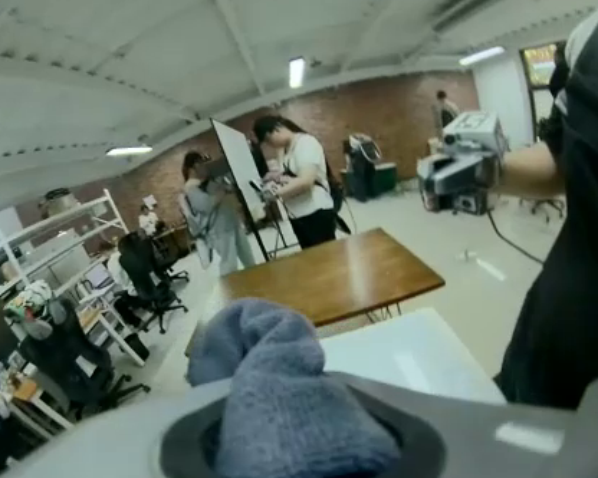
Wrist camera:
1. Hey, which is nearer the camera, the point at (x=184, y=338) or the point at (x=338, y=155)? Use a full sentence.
In this photo, of the point at (x=184, y=338) and the point at (x=338, y=155), the one closer to the camera is the point at (x=184, y=338).
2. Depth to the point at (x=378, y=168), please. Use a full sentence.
Along the camera's viewing axis, the point at (x=378, y=168) is 3.92 m out.
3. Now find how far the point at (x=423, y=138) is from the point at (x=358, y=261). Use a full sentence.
The straight-line distance between the point at (x=358, y=261) and the point at (x=423, y=138) is 4.31 m.
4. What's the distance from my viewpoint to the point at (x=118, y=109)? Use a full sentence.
The camera is separated from the point at (x=118, y=109) by 2.14 m.
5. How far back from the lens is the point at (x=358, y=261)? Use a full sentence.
In camera coordinates, the point at (x=358, y=261) has a depth of 0.93 m.
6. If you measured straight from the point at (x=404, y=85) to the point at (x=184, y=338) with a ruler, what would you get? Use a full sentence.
Between the point at (x=404, y=85) and the point at (x=184, y=338), the distance is 5.37 m.
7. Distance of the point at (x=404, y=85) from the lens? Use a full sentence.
The z-distance from the camera to the point at (x=404, y=85) is 3.65 m.
